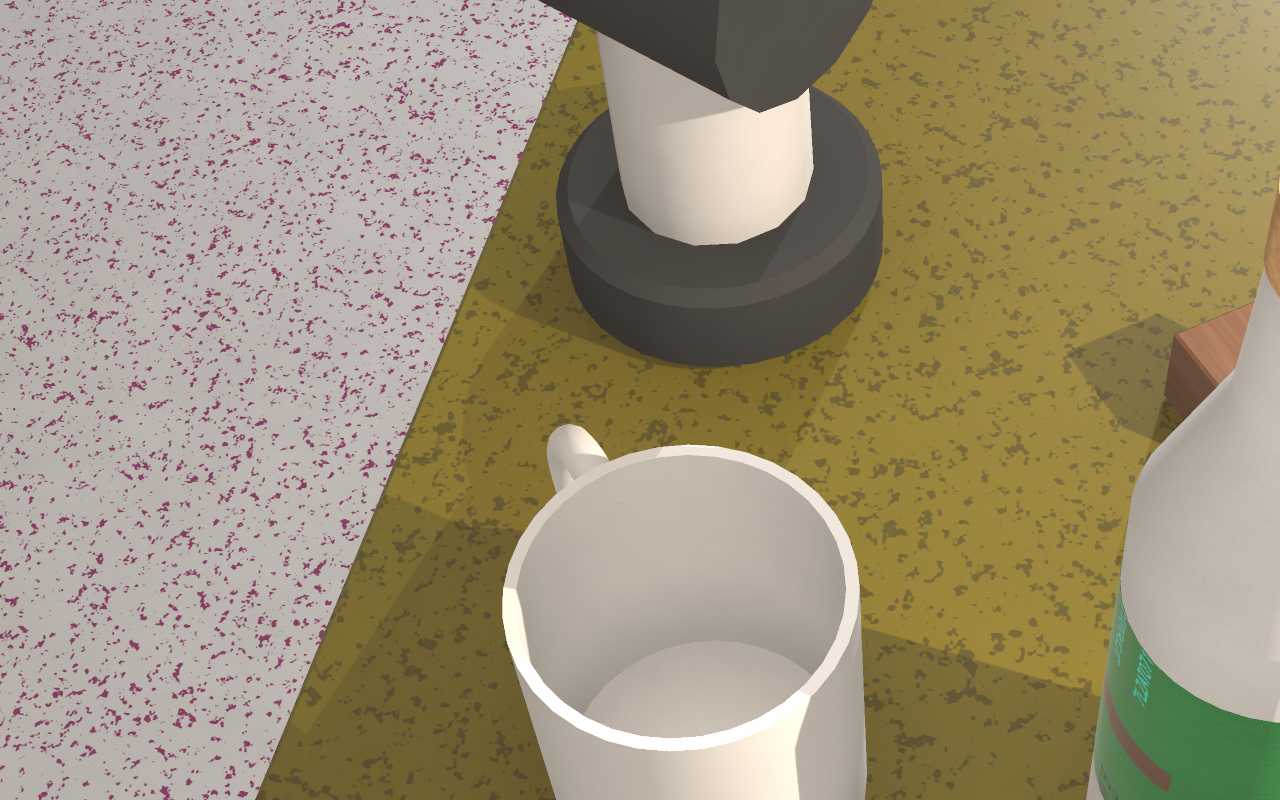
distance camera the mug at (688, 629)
53.2 cm

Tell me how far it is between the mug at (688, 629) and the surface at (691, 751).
10.9 cm

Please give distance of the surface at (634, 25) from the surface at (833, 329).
13.6 cm

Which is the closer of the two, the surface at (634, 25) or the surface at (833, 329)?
The surface at (634, 25)

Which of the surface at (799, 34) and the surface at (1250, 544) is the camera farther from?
The surface at (799, 34)

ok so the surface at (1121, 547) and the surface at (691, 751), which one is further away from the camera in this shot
The surface at (1121, 547)

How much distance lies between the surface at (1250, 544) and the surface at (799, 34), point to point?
20.9 cm

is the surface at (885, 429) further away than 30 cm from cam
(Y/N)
Y

